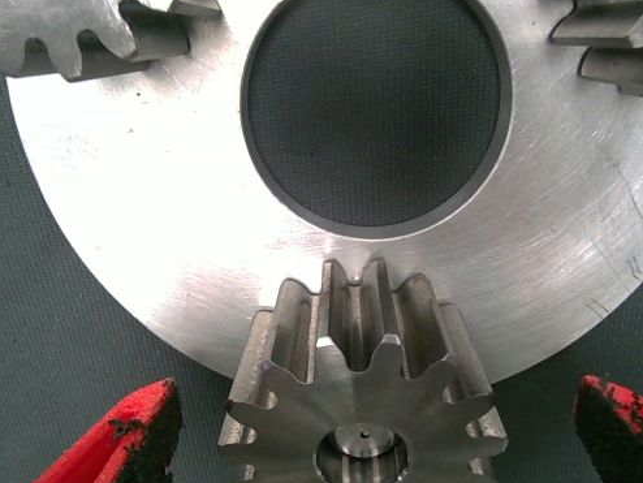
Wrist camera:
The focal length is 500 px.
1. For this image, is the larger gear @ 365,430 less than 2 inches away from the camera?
no
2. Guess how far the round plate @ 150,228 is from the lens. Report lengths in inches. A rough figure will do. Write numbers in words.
four inches
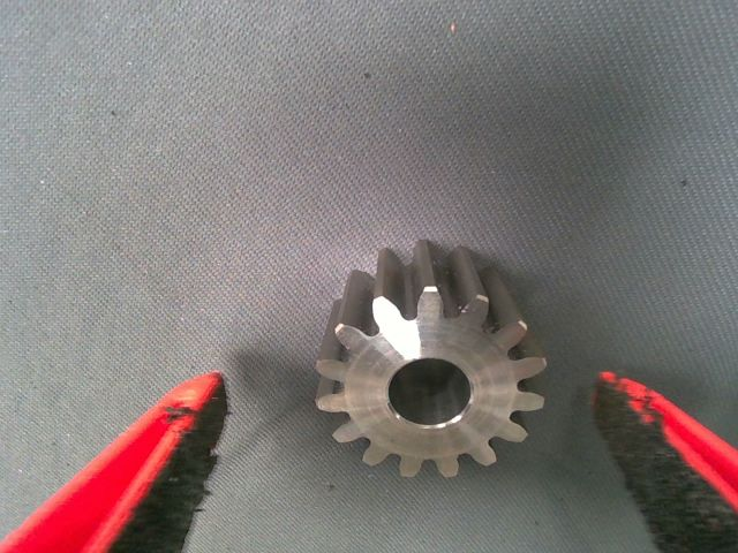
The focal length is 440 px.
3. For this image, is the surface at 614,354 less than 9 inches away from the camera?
yes
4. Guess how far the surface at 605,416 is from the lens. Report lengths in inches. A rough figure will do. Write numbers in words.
four inches
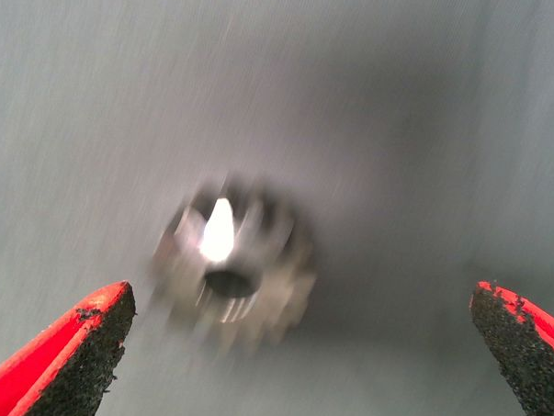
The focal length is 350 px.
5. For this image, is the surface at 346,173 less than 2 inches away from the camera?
no
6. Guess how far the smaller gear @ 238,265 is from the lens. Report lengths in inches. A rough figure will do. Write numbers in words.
four inches
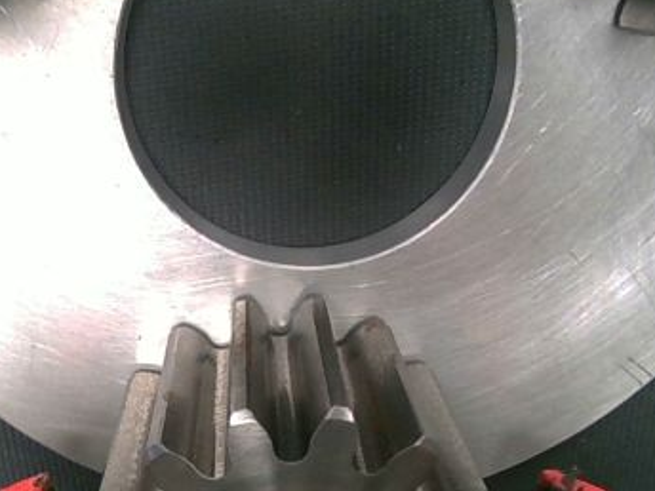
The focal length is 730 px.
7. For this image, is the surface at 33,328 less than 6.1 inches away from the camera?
yes
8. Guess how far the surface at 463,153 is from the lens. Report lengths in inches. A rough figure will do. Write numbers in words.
four inches
